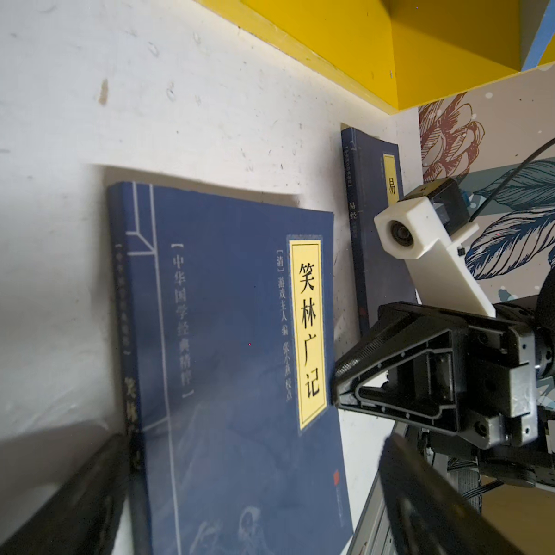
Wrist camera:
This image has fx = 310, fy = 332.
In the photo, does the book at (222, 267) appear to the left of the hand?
Yes.
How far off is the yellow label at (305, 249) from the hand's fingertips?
Approx. 0.10m.
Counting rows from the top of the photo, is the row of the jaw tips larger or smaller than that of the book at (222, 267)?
Larger.
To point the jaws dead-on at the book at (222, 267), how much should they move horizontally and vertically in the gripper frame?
Left: 0.01m, up: 0.04m.
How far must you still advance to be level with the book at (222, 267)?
Approx. 0.05m.
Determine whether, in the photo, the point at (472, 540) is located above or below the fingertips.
Below.
